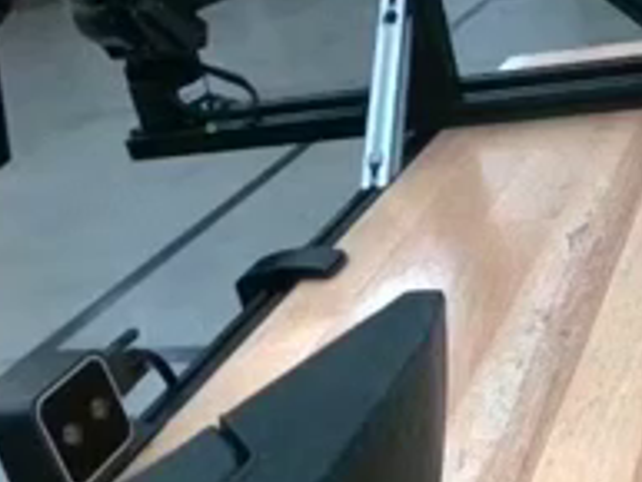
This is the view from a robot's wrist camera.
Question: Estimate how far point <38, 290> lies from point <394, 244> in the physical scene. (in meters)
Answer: About 2.473 m.

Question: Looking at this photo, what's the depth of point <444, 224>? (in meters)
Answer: About 0.649 m.

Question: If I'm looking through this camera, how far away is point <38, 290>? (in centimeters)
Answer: About 299.8 cm.

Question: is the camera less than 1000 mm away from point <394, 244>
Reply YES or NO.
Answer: YES.

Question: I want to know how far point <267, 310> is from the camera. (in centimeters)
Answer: About 60.7 cm.

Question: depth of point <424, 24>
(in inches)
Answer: About 31.4 in.

